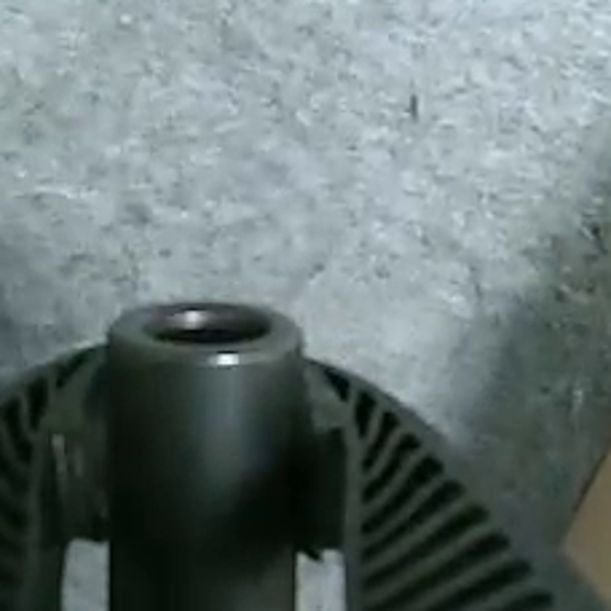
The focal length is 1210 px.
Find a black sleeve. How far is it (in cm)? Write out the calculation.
Location: (205, 502)
Endpoints: (112, 513), (310, 508)
Size in pixels = sqrt((310 - 112)^2 + (513 - 508)^2) = 198 px
True size ≈ 1.9 cm
Distance = focal length * true size / size in pixels = 1210 * 1.9 / 198 = 11.6 cm
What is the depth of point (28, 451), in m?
0.11
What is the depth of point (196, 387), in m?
0.11
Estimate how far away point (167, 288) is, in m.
0.20
